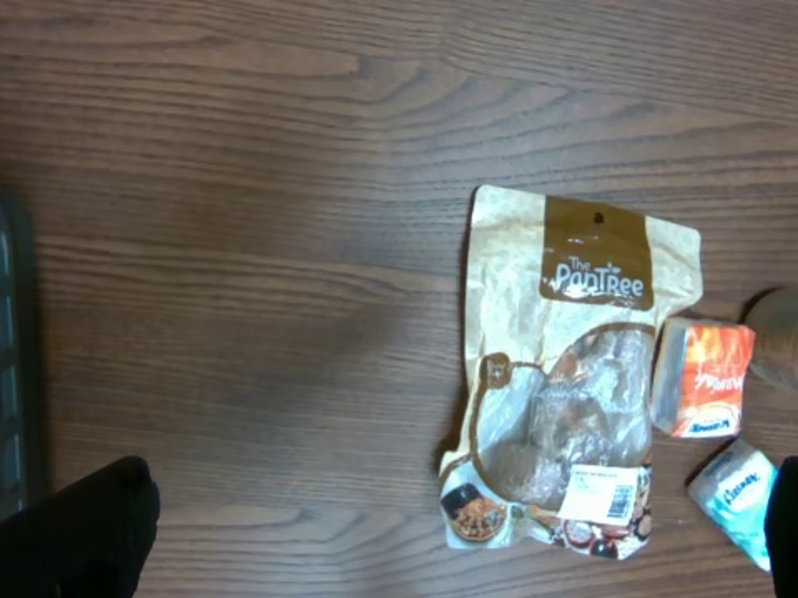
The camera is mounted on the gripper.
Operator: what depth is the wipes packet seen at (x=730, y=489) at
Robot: 14.0 in
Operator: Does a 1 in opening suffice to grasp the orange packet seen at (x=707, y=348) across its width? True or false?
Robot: false
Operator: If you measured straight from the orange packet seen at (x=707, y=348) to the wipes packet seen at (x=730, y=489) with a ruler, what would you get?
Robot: 4.0 in
